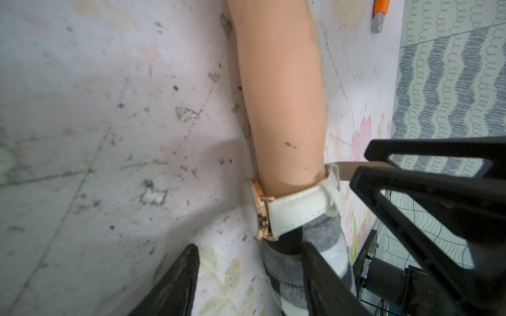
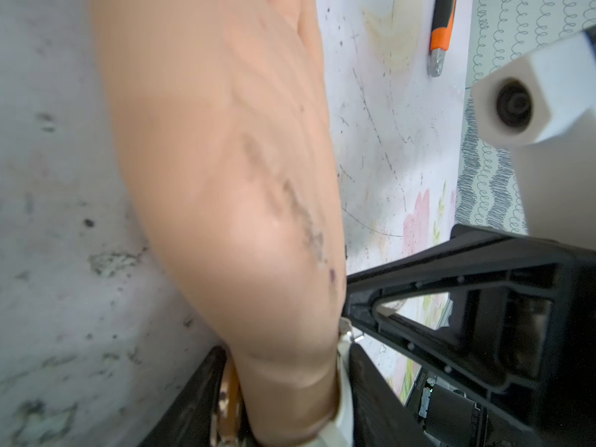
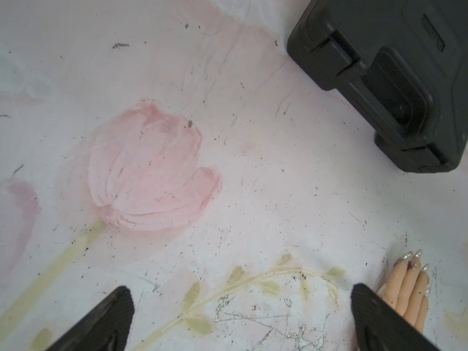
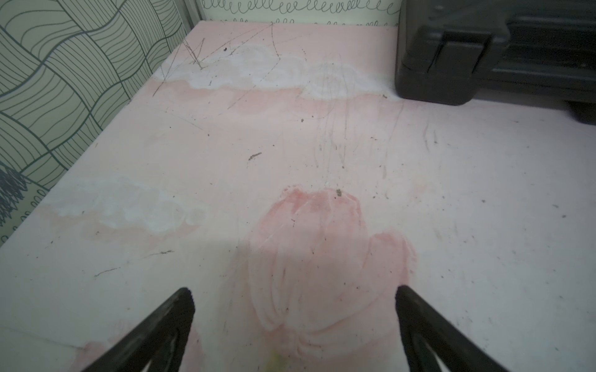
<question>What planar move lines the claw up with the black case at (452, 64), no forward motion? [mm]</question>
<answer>right by 137 / up by 91</answer>
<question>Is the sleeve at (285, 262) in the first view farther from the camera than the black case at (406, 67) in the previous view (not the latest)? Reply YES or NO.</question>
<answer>NO</answer>
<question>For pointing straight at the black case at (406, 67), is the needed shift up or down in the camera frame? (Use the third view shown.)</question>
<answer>up</answer>
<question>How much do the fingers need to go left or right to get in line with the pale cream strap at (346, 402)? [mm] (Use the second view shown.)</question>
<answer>right by 18</answer>
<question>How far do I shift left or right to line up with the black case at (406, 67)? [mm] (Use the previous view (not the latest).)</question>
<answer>right by 167</answer>
